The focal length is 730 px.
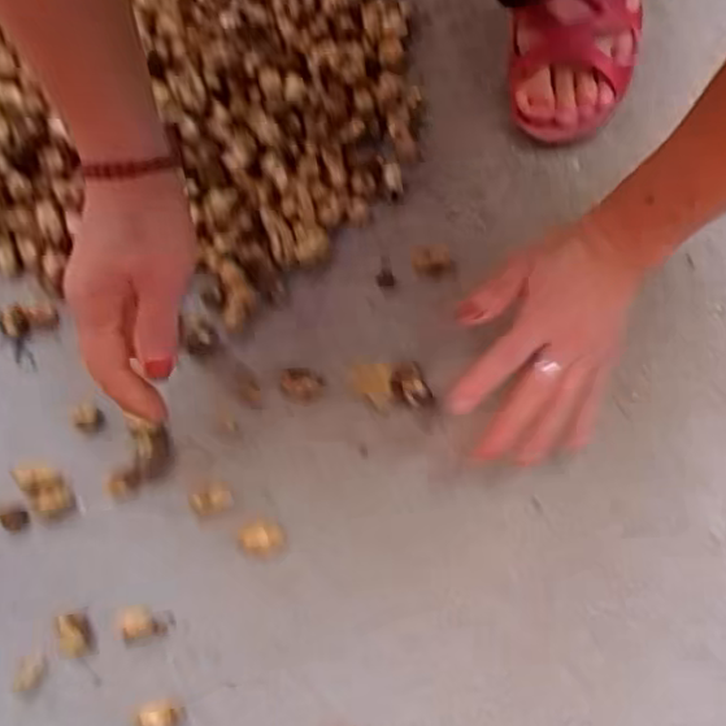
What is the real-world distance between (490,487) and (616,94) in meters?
0.284

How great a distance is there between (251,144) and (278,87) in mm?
45

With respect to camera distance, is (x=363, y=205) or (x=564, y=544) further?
(x=363, y=205)

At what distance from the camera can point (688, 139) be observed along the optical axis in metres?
0.360

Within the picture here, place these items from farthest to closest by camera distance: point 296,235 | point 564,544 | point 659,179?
point 296,235 → point 564,544 → point 659,179

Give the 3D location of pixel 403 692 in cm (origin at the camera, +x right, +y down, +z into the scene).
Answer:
(2.7, 19.9, 42.9)

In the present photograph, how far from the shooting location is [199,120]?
1.720 feet

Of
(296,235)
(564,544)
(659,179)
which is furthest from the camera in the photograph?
(296,235)

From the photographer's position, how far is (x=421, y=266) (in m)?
0.491

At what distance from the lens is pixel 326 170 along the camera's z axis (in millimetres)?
513

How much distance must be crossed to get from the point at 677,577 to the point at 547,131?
31.0 centimetres

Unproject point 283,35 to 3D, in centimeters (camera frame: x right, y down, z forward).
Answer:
(-4.5, -21.9, 53.0)

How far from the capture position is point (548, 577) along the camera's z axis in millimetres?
433

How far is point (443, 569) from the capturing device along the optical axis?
0.447 m

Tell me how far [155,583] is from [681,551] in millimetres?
327

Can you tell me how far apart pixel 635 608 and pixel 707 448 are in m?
0.112

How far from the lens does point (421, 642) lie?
1.430 ft

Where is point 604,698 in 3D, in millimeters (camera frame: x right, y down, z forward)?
(145, 202, 403)

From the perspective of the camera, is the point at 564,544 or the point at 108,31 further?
the point at 564,544

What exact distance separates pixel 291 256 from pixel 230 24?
0.161 meters

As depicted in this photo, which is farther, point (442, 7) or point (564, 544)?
point (442, 7)

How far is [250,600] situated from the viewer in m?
0.464

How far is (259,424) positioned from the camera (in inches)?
19.23
